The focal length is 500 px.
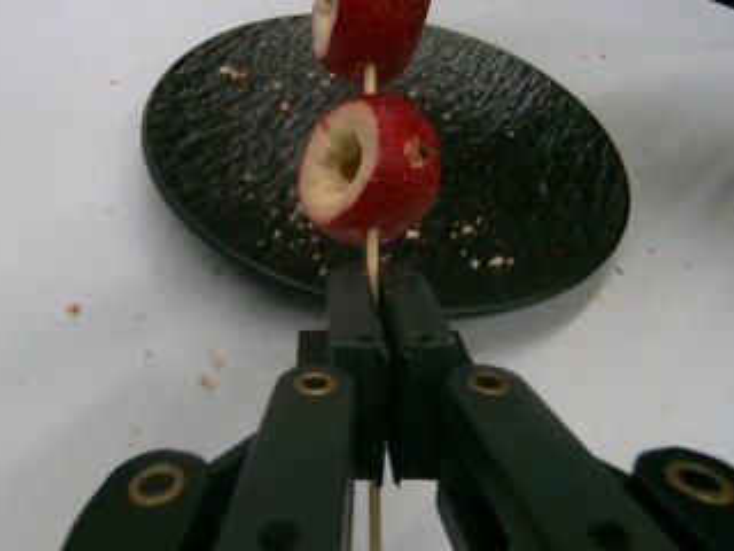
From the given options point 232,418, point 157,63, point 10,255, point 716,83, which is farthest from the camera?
point 716,83

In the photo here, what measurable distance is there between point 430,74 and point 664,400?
191mm

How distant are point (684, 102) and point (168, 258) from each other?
0.324 meters

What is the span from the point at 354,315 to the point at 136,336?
0.109 meters

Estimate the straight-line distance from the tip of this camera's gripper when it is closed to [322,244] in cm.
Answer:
7.0

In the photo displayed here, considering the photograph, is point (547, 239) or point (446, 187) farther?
point (446, 187)

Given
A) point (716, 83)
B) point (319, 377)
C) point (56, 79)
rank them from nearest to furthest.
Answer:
point (319, 377) → point (56, 79) → point (716, 83)

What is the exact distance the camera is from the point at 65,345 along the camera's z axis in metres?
0.153

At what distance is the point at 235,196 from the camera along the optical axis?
18.7 centimetres

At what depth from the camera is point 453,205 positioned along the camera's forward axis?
0.213 meters

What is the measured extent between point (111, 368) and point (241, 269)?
0.188 ft

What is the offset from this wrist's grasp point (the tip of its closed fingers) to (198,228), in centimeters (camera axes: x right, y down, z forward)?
(-5.6, -2.3, 5.0)

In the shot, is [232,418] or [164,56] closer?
[232,418]

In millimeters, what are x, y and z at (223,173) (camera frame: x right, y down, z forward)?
(-58, -41, 194)

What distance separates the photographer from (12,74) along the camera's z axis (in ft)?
0.783

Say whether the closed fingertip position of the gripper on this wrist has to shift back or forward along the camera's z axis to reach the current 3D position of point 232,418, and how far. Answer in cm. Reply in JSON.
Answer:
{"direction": "forward", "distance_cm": 3.4}

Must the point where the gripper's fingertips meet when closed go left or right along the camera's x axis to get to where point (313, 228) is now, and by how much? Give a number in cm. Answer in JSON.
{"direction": "left", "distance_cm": 2.0}

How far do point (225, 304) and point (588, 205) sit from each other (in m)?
0.151

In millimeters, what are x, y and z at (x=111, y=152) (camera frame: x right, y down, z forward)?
(-115, -55, 213)

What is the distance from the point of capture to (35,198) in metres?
0.189

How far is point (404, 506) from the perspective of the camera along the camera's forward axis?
137 millimetres

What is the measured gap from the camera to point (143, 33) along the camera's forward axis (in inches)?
11.11

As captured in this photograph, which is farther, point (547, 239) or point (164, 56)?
point (164, 56)

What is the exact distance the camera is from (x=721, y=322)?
20.9cm

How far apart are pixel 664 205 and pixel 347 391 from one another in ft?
0.794

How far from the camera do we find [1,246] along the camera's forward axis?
172 mm

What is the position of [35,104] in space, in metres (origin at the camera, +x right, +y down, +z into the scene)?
(-0.161, -0.083, 0.226)
